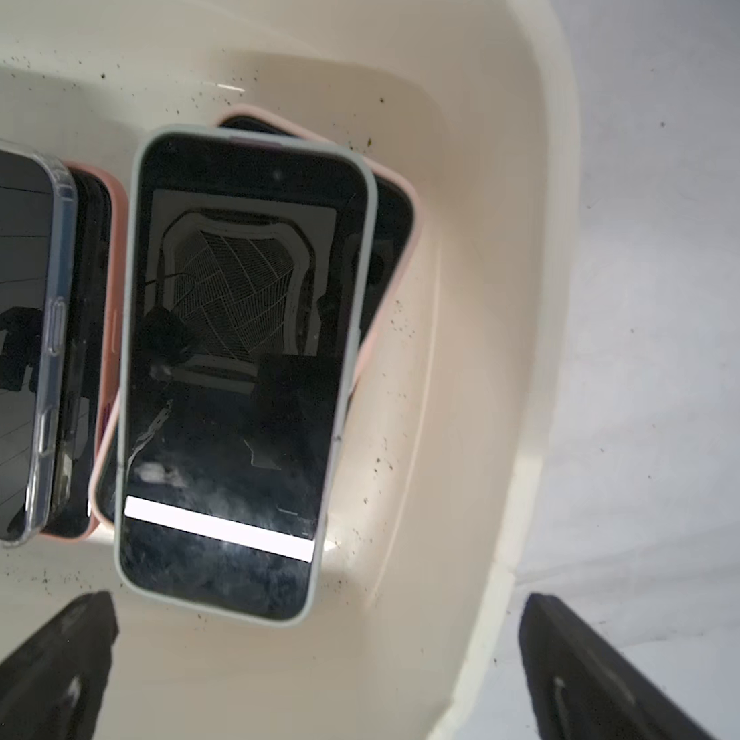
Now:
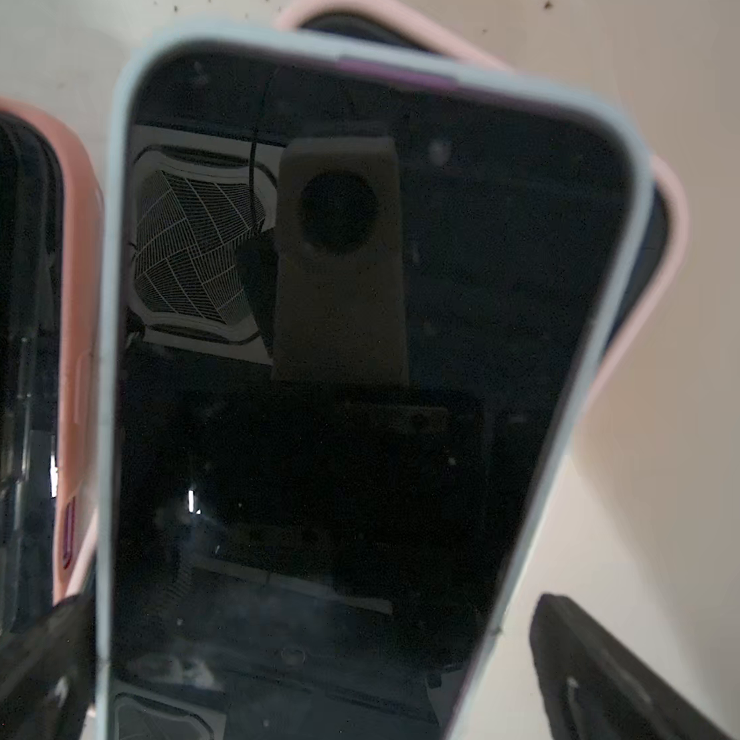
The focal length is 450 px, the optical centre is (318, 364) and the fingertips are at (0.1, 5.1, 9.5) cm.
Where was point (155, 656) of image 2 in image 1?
[150, 463]
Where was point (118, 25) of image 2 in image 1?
[142, 124]
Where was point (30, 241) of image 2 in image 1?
[92, 239]
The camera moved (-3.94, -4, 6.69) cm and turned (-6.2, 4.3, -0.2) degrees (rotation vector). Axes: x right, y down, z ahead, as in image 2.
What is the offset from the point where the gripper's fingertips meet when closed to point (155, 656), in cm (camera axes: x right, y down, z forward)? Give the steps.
In image 1: (150, 463)
Lens distortion: small
Corrected for the turn = (150, 463) rotated by (6.2, -4.3, 0.2) degrees = (113, 415)
Disparity in y = 415 − 656 = -241 px
Pixels from centre = 415 − 364 = 51 px
Depth = (focal length × move down − pixels from centre × move ahead) ÷ disparity = (450 × (-4) − 51 × 6.69) ÷ (-241) = (-1800 − 341.19) ÷ (-241) = -2141.19 ÷ (-241) = 8.9 cm
Right of the camera ≈ -3.2 cm
Down from the camera ≈ 5.4 cm
Offset = (right, down, depth) − fingertips = (-3.2, 5.4, 8.9) − (0.1, 5.1, 9.5) = (-3.3, 0.3, -0.6) cm
Between the fingers? maybe
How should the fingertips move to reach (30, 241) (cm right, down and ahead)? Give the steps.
In image 1: (92, 239)
Lens distortion: small, but non-square pixels can throw off triangulation
Estimated depth ≈ 9.7 cm
Right of the camera = (x − centre x) × depth ÷ focal length = (30 − 318) × 9.7 ÷ 450 = -6.2 cm
Down from the camera = (y − centre y) × depth ÷ focal length = (241 − 364) × 9.7 ÷ 450 = -2.7 cm
Offset = (right, down, depth) − fingertips = (-6.2, -2.7, 9.7) − (0.1, 5.1, 9.5) = (-6.3, -7.8, 0.2) cm
Between the fingers? no
